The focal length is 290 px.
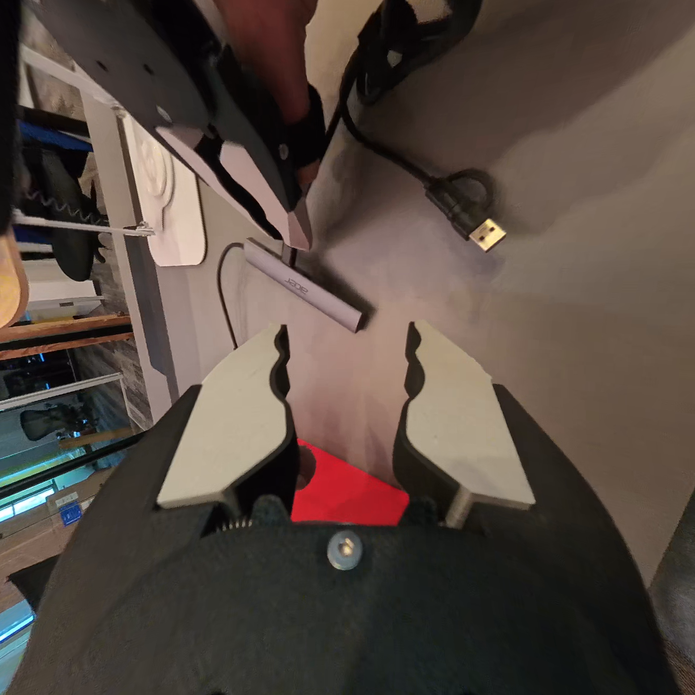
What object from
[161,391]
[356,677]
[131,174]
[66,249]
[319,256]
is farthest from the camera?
[66,249]

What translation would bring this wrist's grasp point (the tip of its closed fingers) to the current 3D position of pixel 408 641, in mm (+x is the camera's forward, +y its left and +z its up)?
(-103, -8, -51)

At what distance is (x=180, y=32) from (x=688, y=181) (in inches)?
7.28

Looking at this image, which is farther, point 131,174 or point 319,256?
point 131,174

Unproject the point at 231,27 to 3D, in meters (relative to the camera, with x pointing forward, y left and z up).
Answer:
(0.102, 0.041, 0.112)

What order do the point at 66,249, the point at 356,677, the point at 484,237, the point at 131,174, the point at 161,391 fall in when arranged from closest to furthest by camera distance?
1. the point at 356,677
2. the point at 484,237
3. the point at 131,174
4. the point at 161,391
5. the point at 66,249

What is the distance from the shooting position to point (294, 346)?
28.2cm

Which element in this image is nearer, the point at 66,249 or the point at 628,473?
the point at 628,473

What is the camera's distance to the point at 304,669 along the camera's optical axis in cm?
3.8

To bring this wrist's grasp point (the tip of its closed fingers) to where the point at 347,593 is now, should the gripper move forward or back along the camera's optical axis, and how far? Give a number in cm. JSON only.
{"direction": "back", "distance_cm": 9.9}

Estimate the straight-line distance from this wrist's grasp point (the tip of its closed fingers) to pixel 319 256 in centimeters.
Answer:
11.4

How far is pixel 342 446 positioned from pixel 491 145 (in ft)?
0.795

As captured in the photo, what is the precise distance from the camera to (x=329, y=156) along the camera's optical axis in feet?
0.680

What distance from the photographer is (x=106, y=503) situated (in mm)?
60

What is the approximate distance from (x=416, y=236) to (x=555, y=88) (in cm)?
8.4

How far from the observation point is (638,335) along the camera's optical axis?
12.8cm

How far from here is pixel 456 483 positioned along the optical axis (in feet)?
0.206

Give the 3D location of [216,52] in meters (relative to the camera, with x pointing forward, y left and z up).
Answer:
(0.094, 0.042, 0.095)

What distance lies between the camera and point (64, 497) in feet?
9.482

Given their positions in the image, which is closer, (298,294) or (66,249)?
(298,294)

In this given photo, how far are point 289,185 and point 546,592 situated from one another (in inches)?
6.35

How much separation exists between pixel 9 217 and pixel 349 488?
0.235m

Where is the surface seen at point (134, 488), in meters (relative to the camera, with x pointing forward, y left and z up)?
(0.062, 0.045, -0.030)

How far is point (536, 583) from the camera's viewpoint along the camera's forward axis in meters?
0.045

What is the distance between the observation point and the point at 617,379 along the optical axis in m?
0.136

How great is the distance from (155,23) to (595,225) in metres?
0.175

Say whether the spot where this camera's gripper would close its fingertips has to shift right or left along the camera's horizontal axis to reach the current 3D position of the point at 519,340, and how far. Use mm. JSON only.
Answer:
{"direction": "right", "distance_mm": 93}
